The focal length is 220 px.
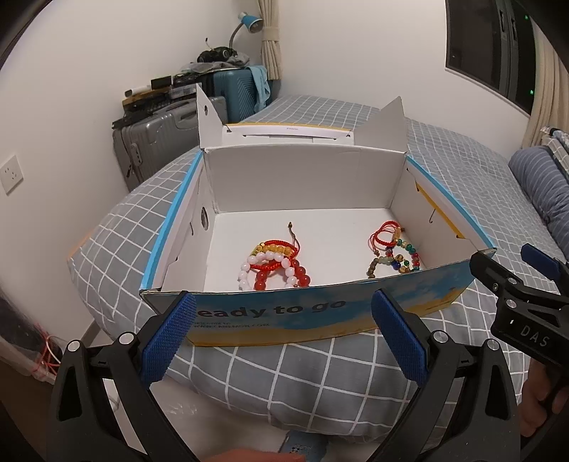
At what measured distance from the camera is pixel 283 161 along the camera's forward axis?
0.309 meters

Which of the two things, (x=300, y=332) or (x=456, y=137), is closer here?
(x=300, y=332)

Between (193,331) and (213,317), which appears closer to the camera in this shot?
(213,317)

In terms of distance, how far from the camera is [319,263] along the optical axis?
0.943 feet

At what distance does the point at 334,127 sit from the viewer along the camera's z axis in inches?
20.51

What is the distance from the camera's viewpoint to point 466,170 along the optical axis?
0.639 m

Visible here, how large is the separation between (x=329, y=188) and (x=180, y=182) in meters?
0.307

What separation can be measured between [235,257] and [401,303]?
0.214 metres

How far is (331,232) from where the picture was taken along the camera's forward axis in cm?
33.4

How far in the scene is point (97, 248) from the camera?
0.938 ft

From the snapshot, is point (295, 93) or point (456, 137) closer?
point (456, 137)

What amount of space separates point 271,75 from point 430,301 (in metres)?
1.234

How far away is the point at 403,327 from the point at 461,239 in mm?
224

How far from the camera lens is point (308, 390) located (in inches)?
6.96

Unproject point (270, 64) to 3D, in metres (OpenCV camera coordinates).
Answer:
(-0.066, -0.909, 0.924)

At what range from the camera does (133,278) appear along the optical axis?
25.5cm

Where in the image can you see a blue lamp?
[248,21]

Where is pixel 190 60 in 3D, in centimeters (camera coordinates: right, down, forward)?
(-44.8, -84.1, 74.8)
